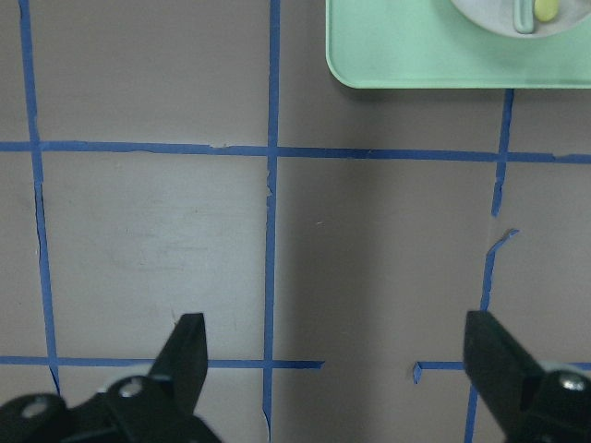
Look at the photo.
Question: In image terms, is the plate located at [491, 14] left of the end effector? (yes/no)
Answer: no

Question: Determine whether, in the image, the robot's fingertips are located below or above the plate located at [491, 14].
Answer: below

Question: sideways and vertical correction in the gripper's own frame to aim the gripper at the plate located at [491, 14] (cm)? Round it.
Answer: 16cm to the right, 18cm up

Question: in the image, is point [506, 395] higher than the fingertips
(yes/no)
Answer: no

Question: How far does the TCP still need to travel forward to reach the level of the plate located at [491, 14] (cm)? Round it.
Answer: 30cm

